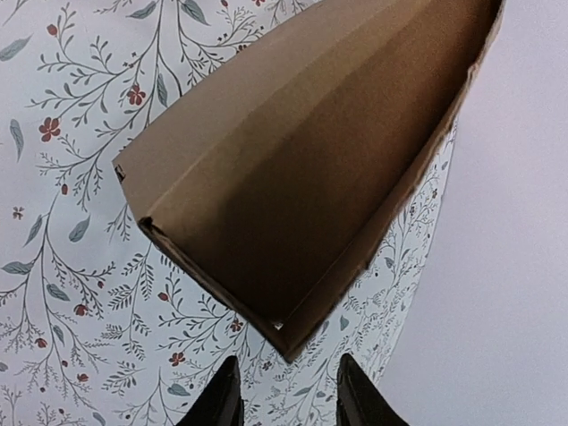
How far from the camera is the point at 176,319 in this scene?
0.905 ft

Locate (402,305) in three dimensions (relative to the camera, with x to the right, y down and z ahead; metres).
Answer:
(0.224, 0.174, 0.528)

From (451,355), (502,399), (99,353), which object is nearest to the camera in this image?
(99,353)

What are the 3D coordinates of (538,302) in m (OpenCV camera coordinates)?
(0.404, 0.144, 0.354)

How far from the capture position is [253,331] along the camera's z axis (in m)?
0.34

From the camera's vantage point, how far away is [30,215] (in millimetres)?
181

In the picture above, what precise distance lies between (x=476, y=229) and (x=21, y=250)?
2.011ft

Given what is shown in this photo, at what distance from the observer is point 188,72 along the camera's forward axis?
0.23 metres

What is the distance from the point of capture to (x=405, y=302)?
1.738ft

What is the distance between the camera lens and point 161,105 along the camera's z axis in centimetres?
22.3

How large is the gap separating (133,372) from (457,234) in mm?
536

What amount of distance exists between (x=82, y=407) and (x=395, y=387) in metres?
0.57

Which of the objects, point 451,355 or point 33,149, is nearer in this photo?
point 33,149

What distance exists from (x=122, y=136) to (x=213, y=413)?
216 millimetres

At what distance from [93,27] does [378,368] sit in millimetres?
684

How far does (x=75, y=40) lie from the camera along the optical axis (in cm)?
16.8

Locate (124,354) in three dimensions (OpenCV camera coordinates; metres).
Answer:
(-0.156, 0.139, 0.250)

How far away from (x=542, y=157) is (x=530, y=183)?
0.155 feet

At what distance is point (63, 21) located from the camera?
0.16 metres

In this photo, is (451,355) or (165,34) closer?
(165,34)

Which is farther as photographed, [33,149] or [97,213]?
[97,213]

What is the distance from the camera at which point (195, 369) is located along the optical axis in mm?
301

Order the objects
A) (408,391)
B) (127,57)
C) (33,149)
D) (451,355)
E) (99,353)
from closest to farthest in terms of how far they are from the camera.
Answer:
(33,149) → (127,57) → (99,353) → (451,355) → (408,391)
